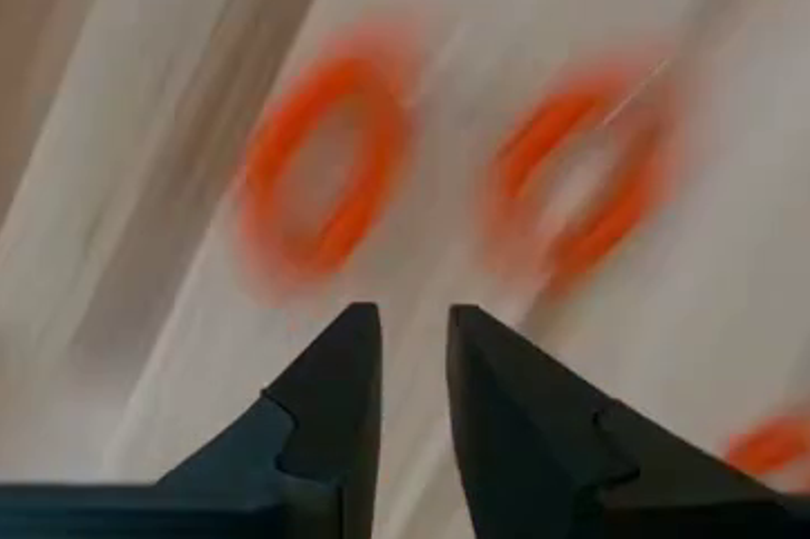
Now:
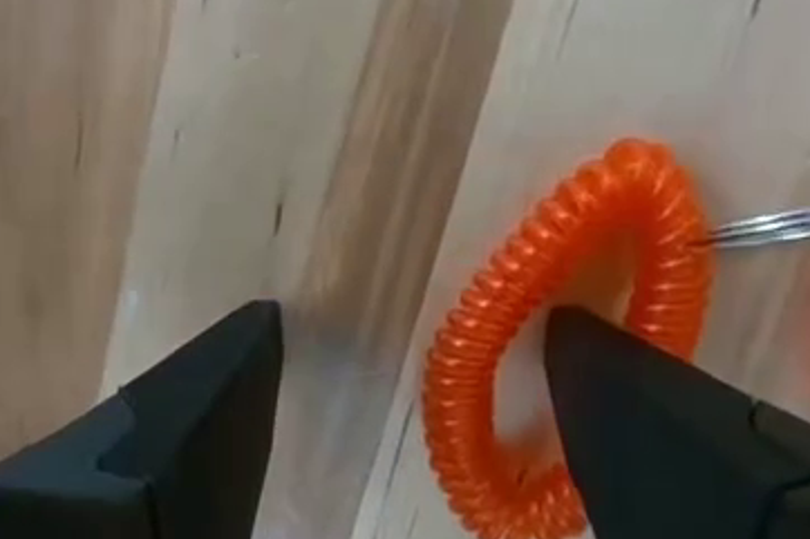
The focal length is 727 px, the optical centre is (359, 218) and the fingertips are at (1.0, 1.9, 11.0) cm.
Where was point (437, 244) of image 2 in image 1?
[261, 102]
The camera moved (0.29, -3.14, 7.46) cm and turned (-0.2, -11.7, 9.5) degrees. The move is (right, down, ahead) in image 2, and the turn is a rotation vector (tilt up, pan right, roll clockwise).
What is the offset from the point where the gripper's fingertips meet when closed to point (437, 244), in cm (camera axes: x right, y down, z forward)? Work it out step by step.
Match in image 1: (261, 102)
Lens distortion: small
With the camera's turn undone = (261, 102) rotated by (0.2, 11.7, -9.5) degrees = (392, 106)
Disparity in y = 106 - 244 = -138 px
Pixels from centre = 106 - 218 = -112 px
Depth = (focal length * move down - pixels from centre * move ahead) / disparity = (727 * (-3.14) - (-112) * 7.46) / (-138) = (-2282.78 - (-835.52)) / (-138) = -1447.26 / (-138) = 10.5 cm
Right of the camera = (x - centre x) * depth / focal length = (437 - 359) * 10.5 / 727 = 1.1 cm
Down from the camera = (y - centre y) * depth / focal length = (244 - 218) * 10.5 / 727 = 0.4 cm
Offset = (right, down, depth) - fingertips = (1.1, 0.4, 10.5) - (1.0, 1.9, 11.0) = (0.1, -1.5, -0.5) cm
Between the fingers? maybe
